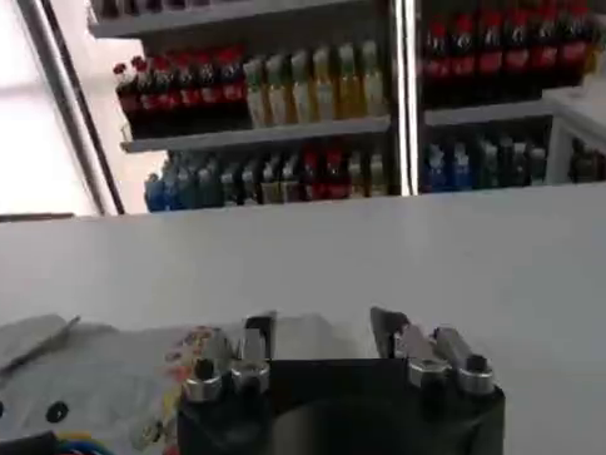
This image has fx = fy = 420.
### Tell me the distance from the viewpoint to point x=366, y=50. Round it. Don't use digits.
forty-seven inches

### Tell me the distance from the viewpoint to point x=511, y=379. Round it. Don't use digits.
eleven inches

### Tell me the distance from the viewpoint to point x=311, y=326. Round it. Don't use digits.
fourteen inches

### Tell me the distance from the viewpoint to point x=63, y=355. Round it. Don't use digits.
fourteen inches

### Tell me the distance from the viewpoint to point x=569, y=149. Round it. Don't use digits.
forty inches

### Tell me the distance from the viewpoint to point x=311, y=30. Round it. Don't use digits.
fifty-nine inches

